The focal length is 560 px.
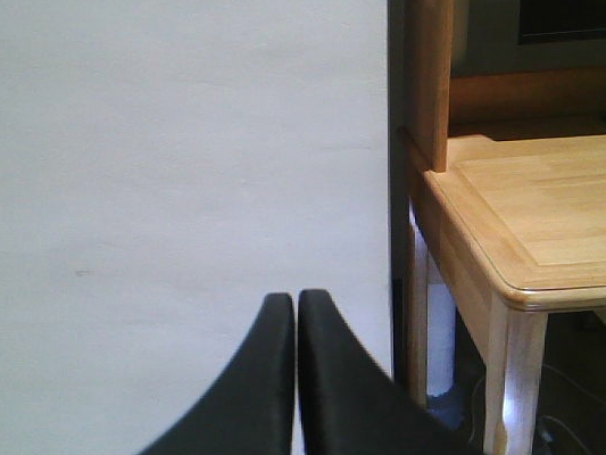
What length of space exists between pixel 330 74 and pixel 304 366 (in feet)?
2.134

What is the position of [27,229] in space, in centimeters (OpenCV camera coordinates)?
(-38.8, 0.2, 79.5)

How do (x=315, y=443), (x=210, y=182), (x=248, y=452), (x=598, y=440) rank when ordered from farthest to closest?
(x=598, y=440), (x=210, y=182), (x=315, y=443), (x=248, y=452)

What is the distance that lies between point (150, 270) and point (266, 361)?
772 mm

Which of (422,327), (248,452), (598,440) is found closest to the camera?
(248,452)

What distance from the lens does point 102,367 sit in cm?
90.0

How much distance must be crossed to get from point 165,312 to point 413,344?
49.0 centimetres

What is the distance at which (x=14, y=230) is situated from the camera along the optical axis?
79.5 cm

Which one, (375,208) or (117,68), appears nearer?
(117,68)

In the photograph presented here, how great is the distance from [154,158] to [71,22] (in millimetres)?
196

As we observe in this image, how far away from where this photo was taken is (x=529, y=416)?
1.940ft

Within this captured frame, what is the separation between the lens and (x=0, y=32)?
67.6cm

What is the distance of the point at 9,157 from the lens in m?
0.748

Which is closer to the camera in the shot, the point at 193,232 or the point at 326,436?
the point at 326,436

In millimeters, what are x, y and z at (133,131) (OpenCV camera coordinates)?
(-225, -128, 738)

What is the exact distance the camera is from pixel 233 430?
0.234 feet

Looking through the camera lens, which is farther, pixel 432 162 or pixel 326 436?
pixel 432 162

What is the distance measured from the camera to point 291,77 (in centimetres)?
71.3

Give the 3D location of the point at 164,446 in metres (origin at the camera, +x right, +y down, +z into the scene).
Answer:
(-0.016, 0.026, 0.069)

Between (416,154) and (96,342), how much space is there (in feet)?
1.863

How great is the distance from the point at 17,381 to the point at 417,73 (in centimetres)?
78.0

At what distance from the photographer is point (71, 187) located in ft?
2.525

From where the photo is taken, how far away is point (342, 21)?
2.241 ft
